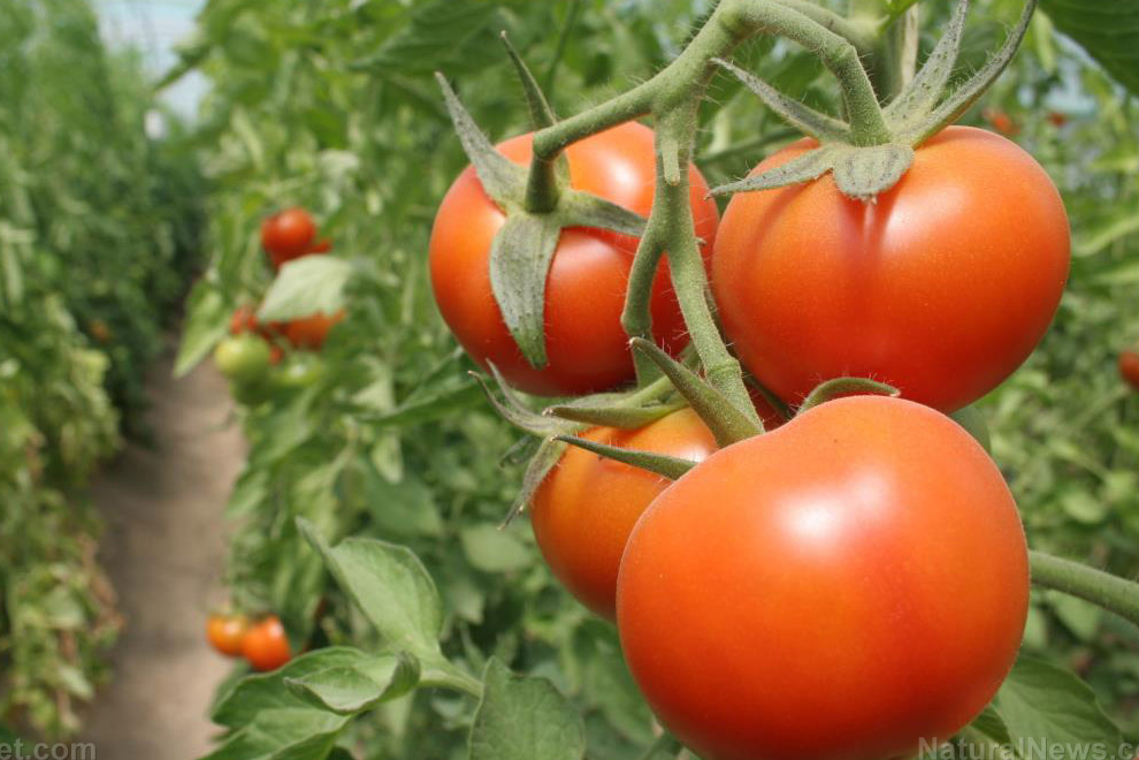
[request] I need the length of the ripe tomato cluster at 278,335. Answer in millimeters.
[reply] I'd put the ripe tomato cluster at 278,335 at 147mm.
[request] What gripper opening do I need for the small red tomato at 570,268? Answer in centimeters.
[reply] I'd put it at 7.0cm.
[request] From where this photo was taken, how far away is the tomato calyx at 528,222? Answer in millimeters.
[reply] 302mm.
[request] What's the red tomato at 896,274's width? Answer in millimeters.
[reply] Best guess: 69mm.
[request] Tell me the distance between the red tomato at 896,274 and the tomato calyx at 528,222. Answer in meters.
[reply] Approximately 0.092m.
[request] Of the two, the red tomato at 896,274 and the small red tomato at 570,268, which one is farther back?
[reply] It would be the small red tomato.
